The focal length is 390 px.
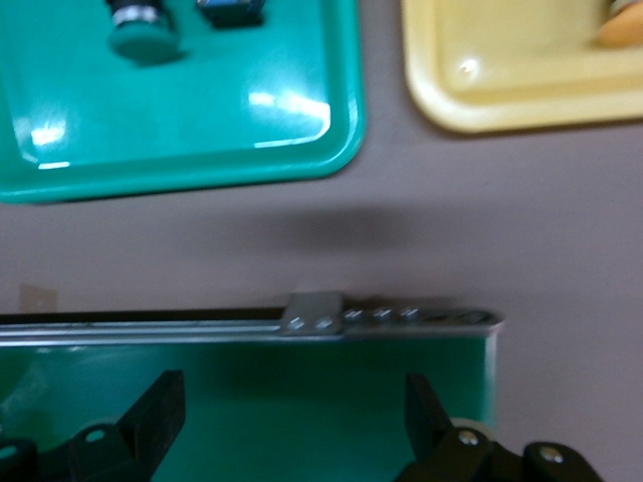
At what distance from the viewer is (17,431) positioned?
221mm

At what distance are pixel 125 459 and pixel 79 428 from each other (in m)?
0.16

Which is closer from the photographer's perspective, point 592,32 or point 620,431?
point 592,32

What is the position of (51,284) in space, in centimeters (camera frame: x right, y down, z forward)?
(-19.9, 3.1, 28.1)

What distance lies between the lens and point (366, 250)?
25.7 centimetres

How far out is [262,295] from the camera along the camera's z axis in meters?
0.27

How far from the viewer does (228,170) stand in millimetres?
232

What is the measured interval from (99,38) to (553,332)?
1.153 ft

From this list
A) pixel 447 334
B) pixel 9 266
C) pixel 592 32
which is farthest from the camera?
pixel 9 266

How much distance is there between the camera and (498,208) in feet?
0.80

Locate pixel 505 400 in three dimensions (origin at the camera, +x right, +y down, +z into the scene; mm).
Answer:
(127, 110, 270)

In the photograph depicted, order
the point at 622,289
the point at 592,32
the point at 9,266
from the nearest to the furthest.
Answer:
the point at 592,32 < the point at 622,289 < the point at 9,266

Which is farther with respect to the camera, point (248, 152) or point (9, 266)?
point (9, 266)

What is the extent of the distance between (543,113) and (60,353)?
11.54 inches

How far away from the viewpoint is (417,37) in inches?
8.03

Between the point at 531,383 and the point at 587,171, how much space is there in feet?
0.48

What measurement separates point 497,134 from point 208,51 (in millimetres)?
186

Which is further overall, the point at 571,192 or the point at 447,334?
the point at 571,192

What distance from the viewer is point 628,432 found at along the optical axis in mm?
267

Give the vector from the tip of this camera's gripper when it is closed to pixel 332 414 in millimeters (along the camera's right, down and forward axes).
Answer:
(15, 31, 41)

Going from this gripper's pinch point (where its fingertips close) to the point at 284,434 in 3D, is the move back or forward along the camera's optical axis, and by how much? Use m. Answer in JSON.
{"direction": "forward", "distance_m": 0.045}

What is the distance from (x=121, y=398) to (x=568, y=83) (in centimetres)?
31.1

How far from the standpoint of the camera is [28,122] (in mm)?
258

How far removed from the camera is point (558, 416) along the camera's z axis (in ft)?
0.88

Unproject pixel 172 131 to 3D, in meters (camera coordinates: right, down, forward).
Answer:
(-0.099, -0.073, 0.251)

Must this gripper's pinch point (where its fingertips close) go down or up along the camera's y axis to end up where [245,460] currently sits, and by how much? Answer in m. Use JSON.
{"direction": "down", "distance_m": 0.061}

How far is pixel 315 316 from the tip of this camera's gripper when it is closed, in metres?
0.06
